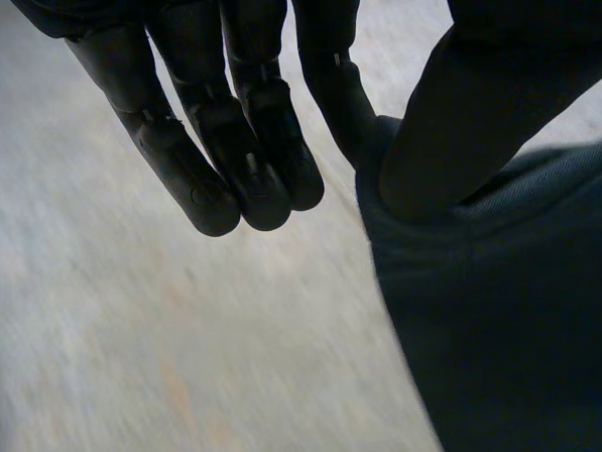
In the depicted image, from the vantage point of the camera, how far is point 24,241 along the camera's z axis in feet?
2.012

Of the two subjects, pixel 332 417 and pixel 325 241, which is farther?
pixel 325 241

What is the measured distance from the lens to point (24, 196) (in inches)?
25.83

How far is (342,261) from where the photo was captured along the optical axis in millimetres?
581

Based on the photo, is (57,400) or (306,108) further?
(306,108)

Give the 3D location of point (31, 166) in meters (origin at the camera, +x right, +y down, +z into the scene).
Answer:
(-0.461, -0.101, 0.685)

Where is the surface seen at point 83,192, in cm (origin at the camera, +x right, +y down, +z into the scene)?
(-35.7, -5.5, 65.6)

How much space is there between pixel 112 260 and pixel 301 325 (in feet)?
0.979

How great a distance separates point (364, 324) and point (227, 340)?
18.5 cm

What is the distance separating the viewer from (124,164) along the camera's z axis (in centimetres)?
68.1

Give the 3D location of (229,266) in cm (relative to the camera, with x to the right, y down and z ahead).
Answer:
(-10.5, 6.0, 58.2)

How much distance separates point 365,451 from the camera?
456mm

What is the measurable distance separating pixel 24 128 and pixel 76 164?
145 mm

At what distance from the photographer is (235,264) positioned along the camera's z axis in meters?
0.583

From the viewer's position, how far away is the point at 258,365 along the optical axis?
20.03 inches

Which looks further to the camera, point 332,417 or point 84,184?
point 84,184

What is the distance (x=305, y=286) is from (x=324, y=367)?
11.6 cm

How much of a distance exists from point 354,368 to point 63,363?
38.2 cm

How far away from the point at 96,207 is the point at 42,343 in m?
0.218

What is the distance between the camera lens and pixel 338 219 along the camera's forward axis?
617 millimetres

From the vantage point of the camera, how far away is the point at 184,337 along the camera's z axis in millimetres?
531
